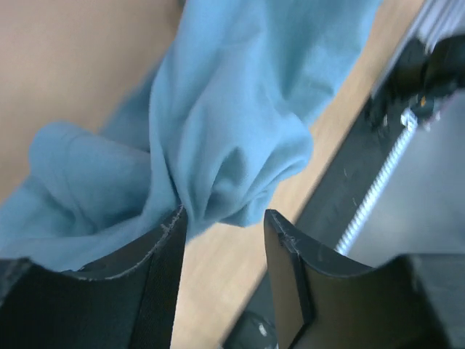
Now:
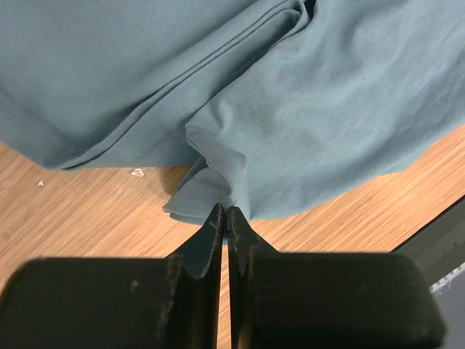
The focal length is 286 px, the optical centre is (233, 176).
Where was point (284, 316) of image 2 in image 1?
on the gripper
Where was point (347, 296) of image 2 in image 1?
on the gripper
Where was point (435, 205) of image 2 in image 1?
[285, 206]
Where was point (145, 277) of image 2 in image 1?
on the gripper
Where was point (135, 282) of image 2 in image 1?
on the gripper
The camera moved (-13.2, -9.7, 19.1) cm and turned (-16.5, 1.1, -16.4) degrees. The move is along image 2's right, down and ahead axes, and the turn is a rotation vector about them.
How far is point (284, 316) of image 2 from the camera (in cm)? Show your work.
In image 1: it moves with the camera, so can't triangulate
Depth ≈ 3.1 cm
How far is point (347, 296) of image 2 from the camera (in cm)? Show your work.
In image 1: it moves with the camera, so can't triangulate
Depth ≈ 3.1 cm
